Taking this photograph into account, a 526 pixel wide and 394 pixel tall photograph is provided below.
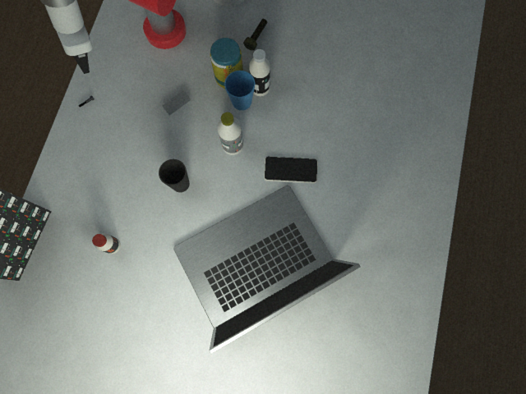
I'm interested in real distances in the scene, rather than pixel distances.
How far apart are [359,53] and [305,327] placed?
783 millimetres

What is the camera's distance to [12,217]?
0.975 m

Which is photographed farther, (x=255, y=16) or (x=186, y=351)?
(x=255, y=16)

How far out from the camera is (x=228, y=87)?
1132 mm

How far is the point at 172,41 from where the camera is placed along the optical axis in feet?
3.983

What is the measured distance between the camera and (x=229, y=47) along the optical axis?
109.0 centimetres

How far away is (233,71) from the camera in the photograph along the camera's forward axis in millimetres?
1119

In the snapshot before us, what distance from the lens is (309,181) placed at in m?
1.128

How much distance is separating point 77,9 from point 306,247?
734 mm

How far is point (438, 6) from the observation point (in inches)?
50.05

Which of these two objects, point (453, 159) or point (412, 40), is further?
point (412, 40)

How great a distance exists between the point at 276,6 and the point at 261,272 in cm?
79.7

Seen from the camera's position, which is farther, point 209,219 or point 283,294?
point 209,219

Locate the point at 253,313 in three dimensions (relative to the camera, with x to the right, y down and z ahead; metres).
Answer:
(-0.021, 0.259, 0.937)

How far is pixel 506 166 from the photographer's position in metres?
2.013

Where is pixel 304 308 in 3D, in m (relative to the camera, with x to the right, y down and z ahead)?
(0.103, 0.277, 1.055)

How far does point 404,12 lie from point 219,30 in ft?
1.830
